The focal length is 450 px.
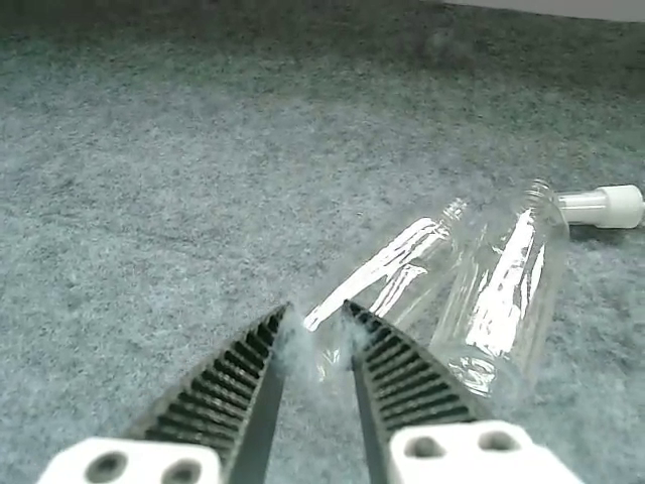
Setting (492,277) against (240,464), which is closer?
(240,464)

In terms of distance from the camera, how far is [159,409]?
8.9 cm

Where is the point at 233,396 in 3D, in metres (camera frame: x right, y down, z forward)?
(-0.019, 0.032, 0.095)

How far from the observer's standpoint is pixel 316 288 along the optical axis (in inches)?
8.98

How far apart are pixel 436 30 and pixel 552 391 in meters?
0.291

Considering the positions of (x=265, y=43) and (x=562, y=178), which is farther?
(x=265, y=43)

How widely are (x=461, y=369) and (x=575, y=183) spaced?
14.2 centimetres

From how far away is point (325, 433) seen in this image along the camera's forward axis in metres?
0.188

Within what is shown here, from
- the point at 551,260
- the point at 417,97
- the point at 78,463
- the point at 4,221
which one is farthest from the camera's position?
the point at 417,97

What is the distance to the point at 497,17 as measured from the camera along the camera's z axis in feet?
1.241

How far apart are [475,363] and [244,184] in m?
0.161

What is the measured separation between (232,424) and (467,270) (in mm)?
145

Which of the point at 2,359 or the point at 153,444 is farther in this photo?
the point at 2,359

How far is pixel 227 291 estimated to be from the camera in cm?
22.8

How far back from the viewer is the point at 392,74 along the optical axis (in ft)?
1.103

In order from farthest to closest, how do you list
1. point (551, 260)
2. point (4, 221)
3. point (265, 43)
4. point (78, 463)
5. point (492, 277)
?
point (265, 43)
point (4, 221)
point (551, 260)
point (492, 277)
point (78, 463)

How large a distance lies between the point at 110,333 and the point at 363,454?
0.423ft

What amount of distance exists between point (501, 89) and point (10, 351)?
0.333 metres

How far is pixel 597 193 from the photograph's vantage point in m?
0.239

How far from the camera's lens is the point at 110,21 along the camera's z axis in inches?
15.30

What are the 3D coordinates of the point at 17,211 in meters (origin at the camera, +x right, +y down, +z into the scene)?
(-0.176, -0.018, 0.264)

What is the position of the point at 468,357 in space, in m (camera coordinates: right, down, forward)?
(0.065, 0.052, 0.204)

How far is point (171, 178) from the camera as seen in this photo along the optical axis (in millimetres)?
277
